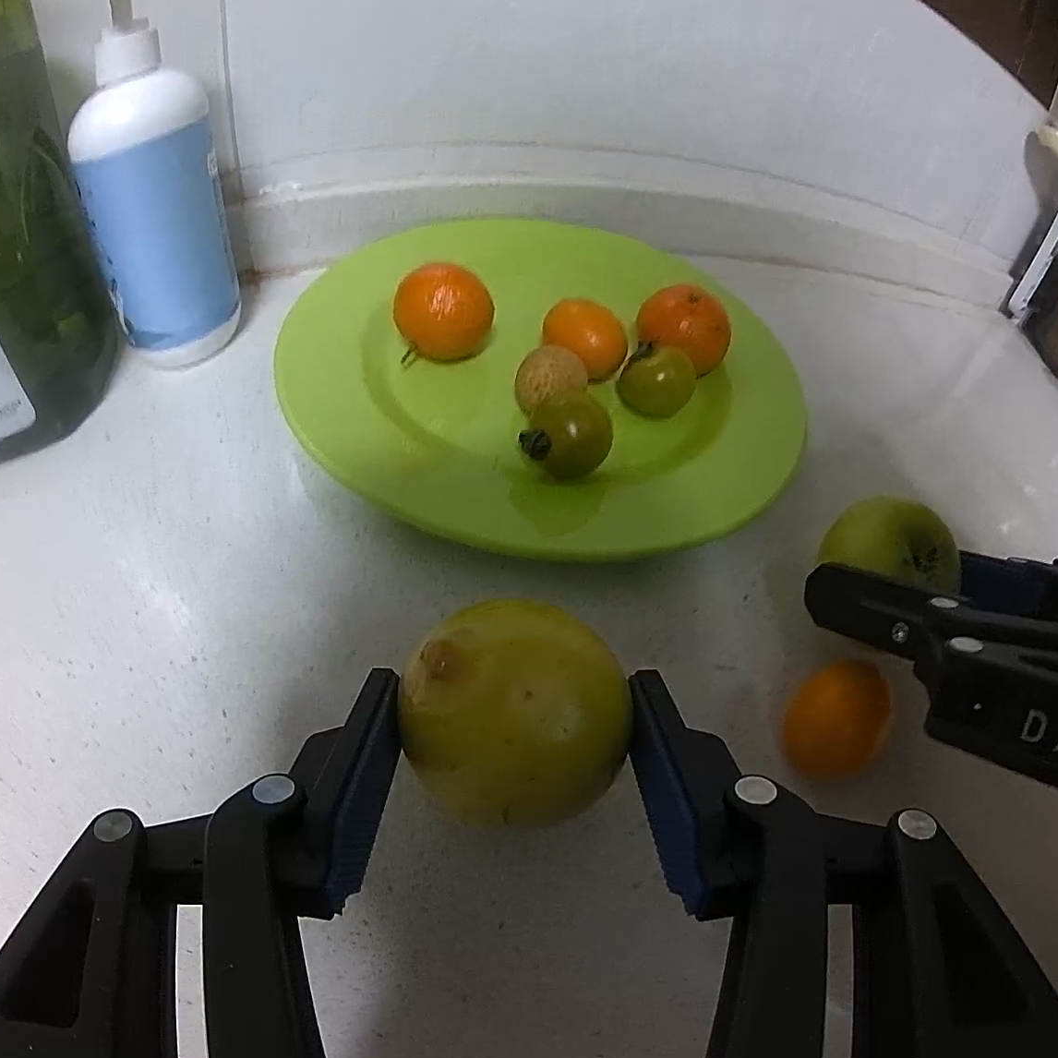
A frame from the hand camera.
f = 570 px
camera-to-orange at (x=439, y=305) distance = 20 centimeters
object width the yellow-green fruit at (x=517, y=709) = 4 centimeters
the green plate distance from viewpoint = 19 centimeters
